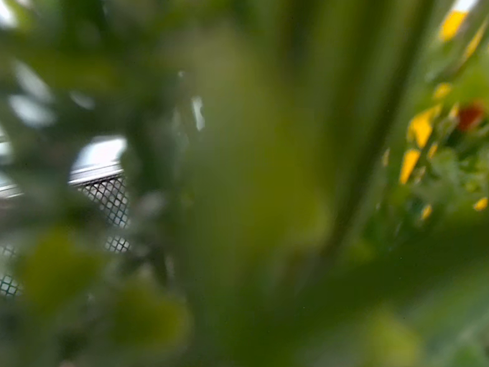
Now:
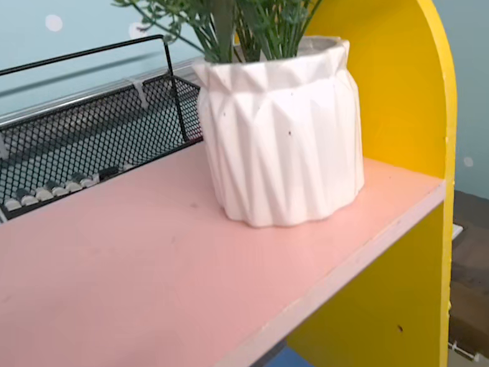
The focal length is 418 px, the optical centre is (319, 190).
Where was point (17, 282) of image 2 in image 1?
out of view
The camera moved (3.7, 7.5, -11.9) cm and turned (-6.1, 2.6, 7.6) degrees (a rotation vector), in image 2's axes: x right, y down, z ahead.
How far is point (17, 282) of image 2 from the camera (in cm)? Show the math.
Match in image 1: out of view, so can't triangulate
Depth ~ 20.3 cm
